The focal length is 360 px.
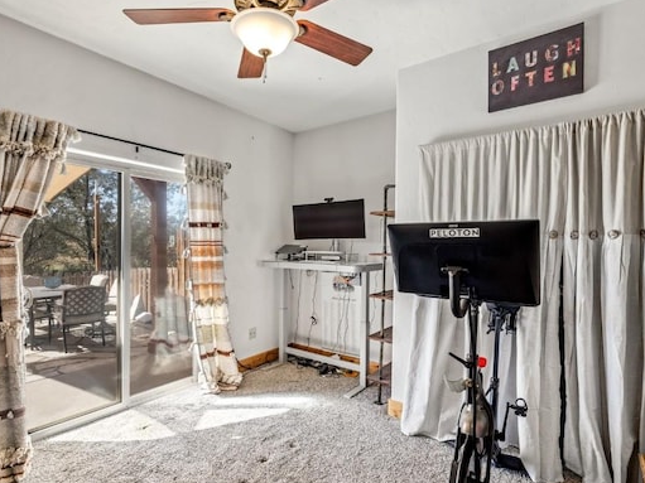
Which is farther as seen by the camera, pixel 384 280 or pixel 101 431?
pixel 384 280

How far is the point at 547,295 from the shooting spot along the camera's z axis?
2.09 m

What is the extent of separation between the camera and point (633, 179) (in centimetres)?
193

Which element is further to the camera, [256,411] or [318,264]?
[318,264]

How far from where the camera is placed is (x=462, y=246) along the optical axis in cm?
141

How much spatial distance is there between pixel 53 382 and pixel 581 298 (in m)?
3.44

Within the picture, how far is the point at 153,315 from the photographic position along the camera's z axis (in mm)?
3035

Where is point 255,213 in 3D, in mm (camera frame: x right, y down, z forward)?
(-723, -297, 3845)

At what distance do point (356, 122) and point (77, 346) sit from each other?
3.24 m

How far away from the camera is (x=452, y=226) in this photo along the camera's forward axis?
142 centimetres

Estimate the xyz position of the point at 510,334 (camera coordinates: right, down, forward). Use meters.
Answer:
(1.13, 0.56, 2.22)

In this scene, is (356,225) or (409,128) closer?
(409,128)

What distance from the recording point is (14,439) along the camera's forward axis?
2.00 metres

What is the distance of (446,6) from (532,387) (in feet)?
7.17

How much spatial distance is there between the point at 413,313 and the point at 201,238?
1879 millimetres

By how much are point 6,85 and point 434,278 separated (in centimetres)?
268

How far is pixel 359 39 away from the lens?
2.38m

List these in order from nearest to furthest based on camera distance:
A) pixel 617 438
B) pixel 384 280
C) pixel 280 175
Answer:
pixel 617 438, pixel 384 280, pixel 280 175

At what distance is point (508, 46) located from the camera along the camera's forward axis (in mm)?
2321

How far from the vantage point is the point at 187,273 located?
10.6ft

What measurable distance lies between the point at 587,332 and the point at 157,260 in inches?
120

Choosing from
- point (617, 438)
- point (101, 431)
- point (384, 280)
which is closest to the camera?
point (617, 438)

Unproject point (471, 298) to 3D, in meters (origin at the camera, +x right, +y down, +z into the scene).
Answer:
(0.58, 0.22, 1.43)
